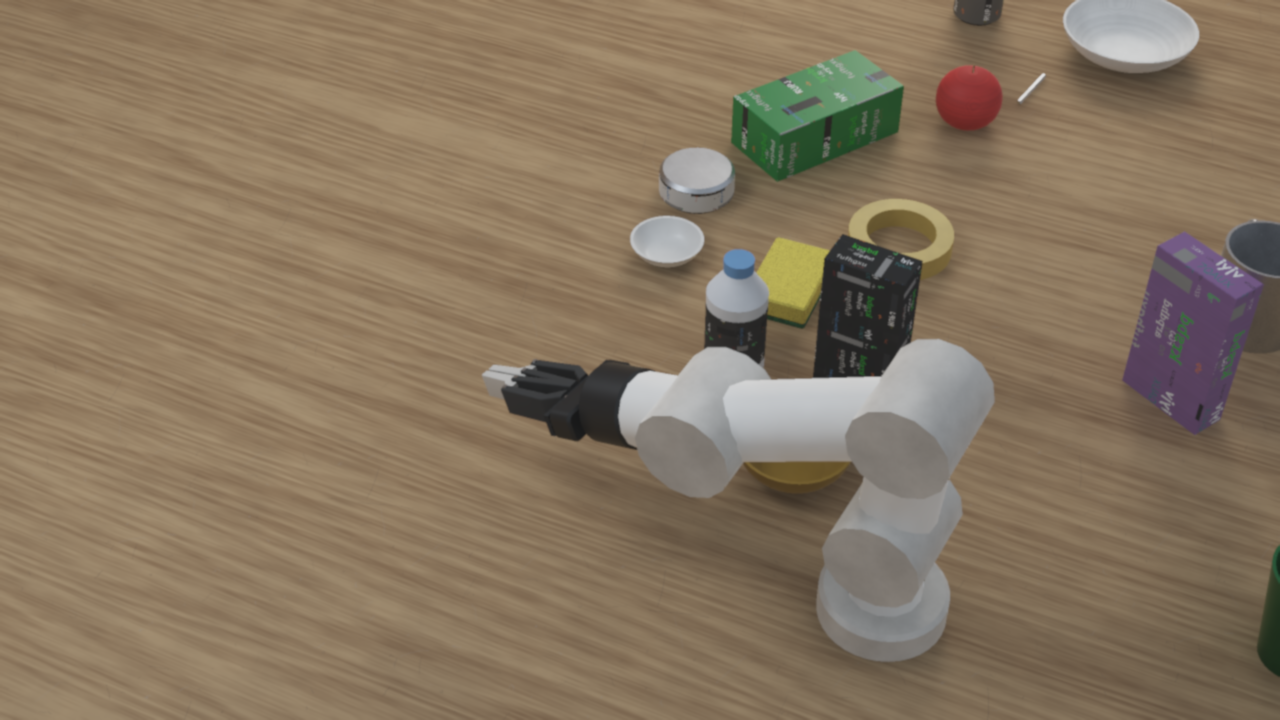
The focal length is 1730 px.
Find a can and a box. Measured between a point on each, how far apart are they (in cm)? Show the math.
Can: pixel (696, 180), depth ≈ 192.7 cm
Box: pixel (816, 115), depth ≈ 196.4 cm
Gap in the image plane ≈ 15.7 cm
Depth gap = 196.4 - 192.7 = 3.7 cm
Straight-line distance = √(gap in the image plane² + depth gap²) = √(15.7² + 3.7²) = 16.1 cm
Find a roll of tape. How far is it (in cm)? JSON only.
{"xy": [910, 219], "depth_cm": 191.2}
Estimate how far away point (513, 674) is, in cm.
147.5
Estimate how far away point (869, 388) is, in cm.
135.3
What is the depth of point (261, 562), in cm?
156.6
